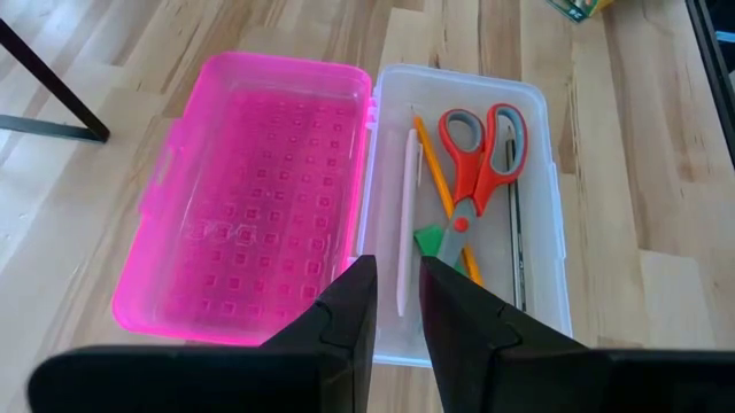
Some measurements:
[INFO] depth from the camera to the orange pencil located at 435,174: 28.6 cm.
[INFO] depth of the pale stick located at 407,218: 27.6 cm.
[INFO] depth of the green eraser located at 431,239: 26.7 cm.
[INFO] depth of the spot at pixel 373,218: 27.9 cm.
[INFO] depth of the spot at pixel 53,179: 27.7 cm.
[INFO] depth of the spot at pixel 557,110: 33.2 cm.
